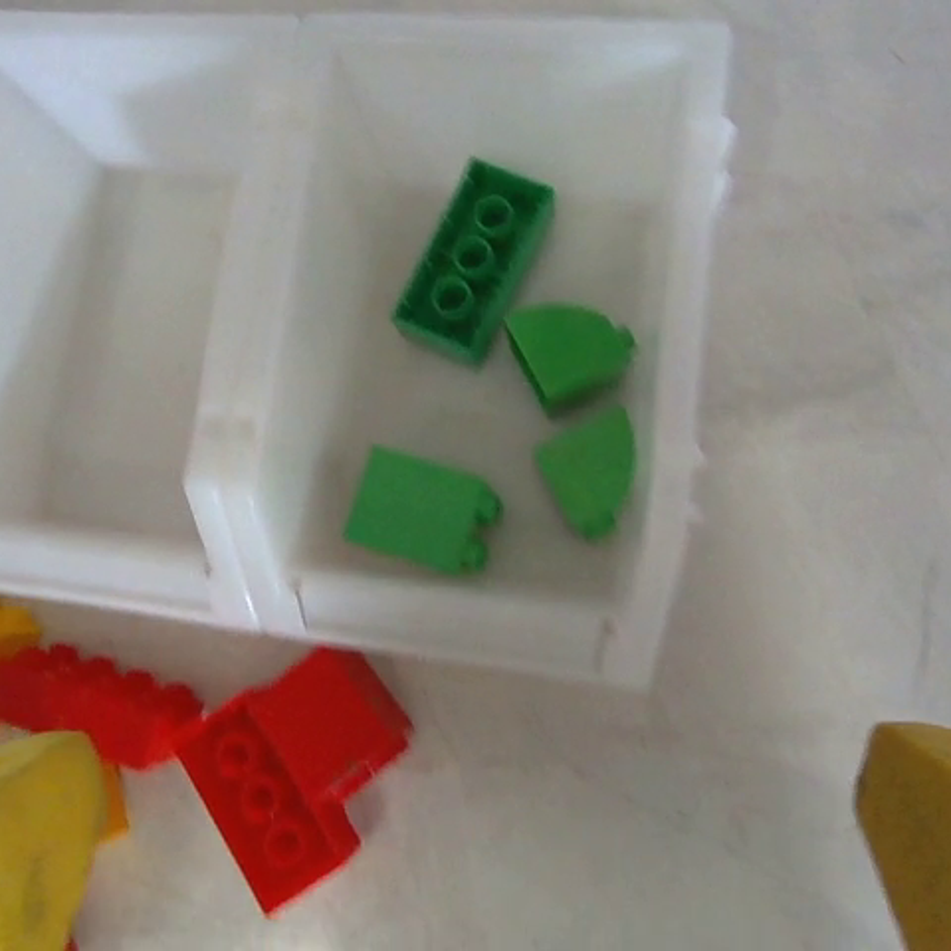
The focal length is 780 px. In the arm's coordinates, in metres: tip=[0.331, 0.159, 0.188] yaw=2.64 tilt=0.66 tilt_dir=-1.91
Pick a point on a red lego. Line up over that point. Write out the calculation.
Red lego: pixel (54, 688)
Where the gripper would land: (539, 679)
Error right in the image ≈ -0.159 m
Error up in the image ≈ -0.002 m
Image right, in the arm's axes = (cos(yaw), sin(yaw)) = (cos(2.64), sin(2.64)) = (-0.877, 0.481)
Image up, in the arm's axes = (-sin(yaw), cos(yaw)) = (-0.481, -0.877)
Move = error right * image right + error up * image up = -0.159 * (-0.877, 0.481) + (-0.002) * (-0.481, -0.877) = (0.140, -0.075) m
Goal = tip + move = (0.331, 0.159) + (0.140, -0.075) = (0.471, 0.084) m
Distance to move = sqrt(0.140^2 + (-0.075)^2) = 0.159 m
Lined up to begin with (within 0.02 m)? 0.159 >= 0.02, so no
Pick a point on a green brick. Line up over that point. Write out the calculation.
Green brick: pixel (490, 232)
Where the gripper would land: (539, 679)
Error right in the image ≈ -0.011 m
Error up in the image ≈ 0.148 m
Image right, in the arm's axes = (cos(yaw), sin(yaw)) = (cos(2.64), sin(2.64)) = (-0.877, 0.481)
Image up, in the arm's axes = (-sin(yaw), cos(yaw)) = (-0.481, -0.877)
Move = error right * image right + error up * image up = -0.011 * (-0.877, 0.481) + 0.148 * (-0.481, -0.877) = (-0.062, -0.135) m
Goal = tip + move = (0.331, 0.159) + (-0.062, -0.135) = (0.269, 0.024) m
Distance to move = sqrt((-0.062)^2 + (-0.135)^2) = 0.149 m
Lined up to begin with (within 0.02 m)? 0.149 >= 0.02, so no
